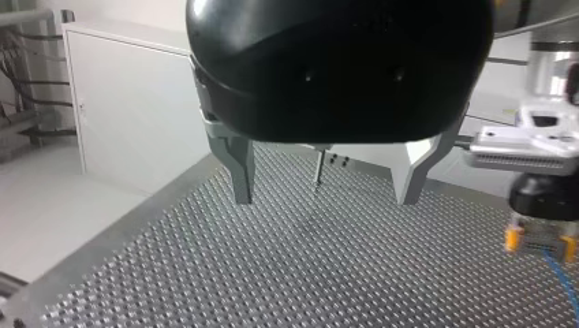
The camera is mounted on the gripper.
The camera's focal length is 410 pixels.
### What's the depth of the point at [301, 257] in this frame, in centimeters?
Around 64.8cm.

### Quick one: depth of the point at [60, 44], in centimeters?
I'd say 208.4cm.

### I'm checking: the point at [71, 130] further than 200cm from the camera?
yes

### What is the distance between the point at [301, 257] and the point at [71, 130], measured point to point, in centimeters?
The distance is about 216.4cm.

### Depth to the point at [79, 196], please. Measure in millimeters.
Somewhere near 2047mm.

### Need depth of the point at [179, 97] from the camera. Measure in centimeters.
Approximately 174.1cm.

